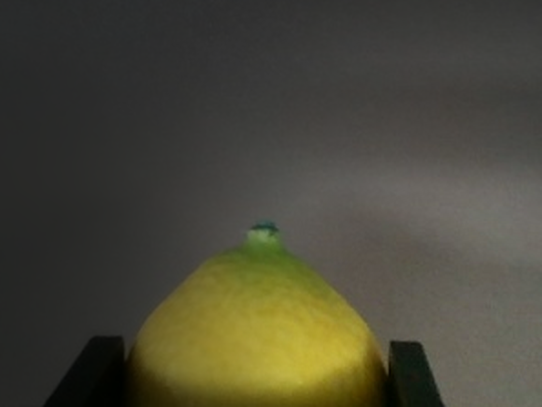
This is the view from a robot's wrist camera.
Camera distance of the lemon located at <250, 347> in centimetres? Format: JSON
{"result_cm": 14.4}
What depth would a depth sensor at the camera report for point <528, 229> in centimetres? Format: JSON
{"result_cm": 24.6}
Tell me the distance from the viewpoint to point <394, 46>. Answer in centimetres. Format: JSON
{"result_cm": 24.0}
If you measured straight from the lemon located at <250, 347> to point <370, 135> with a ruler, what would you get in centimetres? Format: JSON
{"result_cm": 12.2}
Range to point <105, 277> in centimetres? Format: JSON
{"result_cm": 27.0}
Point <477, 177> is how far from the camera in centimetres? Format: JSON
{"result_cm": 24.4}
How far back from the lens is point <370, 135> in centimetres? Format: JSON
{"result_cm": 24.6}
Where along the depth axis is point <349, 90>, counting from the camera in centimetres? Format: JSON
{"result_cm": 24.4}
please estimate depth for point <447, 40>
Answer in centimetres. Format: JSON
{"result_cm": 23.7}
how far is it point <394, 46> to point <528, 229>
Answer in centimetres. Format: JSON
{"result_cm": 7.9}
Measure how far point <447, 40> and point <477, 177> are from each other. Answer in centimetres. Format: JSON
{"result_cm": 4.9}
